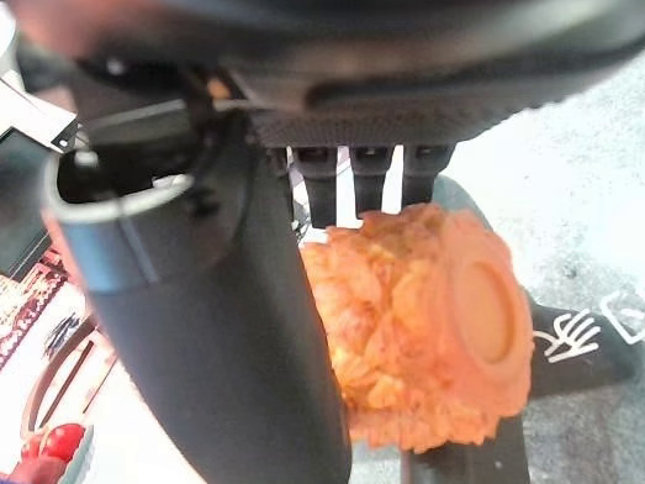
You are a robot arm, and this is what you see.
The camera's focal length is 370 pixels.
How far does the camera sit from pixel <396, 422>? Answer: Roughly 92 mm.
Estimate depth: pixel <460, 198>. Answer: Roughly 125 mm.
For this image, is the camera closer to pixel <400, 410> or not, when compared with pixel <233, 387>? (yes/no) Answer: No.
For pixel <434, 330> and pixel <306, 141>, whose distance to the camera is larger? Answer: Pixel <434, 330>.
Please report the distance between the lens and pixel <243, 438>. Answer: Roughly 61 mm.
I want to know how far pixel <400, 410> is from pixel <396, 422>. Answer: Roughly 4 mm.
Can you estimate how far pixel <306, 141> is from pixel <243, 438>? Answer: Roughly 52 mm.
